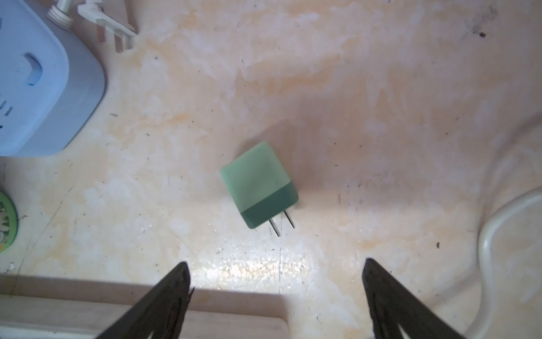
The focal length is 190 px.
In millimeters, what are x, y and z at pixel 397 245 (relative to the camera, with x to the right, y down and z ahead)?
(96, 59, 148)

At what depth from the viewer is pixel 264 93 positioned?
0.149 meters

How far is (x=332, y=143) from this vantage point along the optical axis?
0.147 metres

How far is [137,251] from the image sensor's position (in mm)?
166

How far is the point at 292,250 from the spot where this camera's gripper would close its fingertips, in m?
0.064

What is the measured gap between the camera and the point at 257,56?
0.486 feet

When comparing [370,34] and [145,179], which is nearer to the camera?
[370,34]

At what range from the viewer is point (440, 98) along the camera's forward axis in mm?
139

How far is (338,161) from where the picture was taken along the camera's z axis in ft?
0.485

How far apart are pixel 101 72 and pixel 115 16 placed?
1.67 inches

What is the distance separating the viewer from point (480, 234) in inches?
5.60

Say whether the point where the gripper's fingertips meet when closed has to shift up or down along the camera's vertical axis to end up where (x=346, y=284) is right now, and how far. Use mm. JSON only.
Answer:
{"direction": "down", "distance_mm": 39}

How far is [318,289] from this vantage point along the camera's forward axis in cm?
15.5

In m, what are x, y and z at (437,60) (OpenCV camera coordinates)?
(0.118, -0.071, 0.138)

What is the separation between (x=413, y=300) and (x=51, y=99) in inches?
9.25

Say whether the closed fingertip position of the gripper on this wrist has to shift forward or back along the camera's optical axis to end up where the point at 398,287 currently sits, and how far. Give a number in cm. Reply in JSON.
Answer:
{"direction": "back", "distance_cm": 1.8}

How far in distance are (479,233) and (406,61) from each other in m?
0.133

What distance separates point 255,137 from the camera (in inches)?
5.98

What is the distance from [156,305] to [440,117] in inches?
7.79

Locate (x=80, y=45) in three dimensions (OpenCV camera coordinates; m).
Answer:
(-0.151, -0.087, 0.147)

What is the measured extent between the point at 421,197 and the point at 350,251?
0.066 metres

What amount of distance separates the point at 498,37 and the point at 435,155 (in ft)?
0.288

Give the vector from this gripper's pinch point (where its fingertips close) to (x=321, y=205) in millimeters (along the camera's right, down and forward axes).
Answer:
(38, -21, 56)
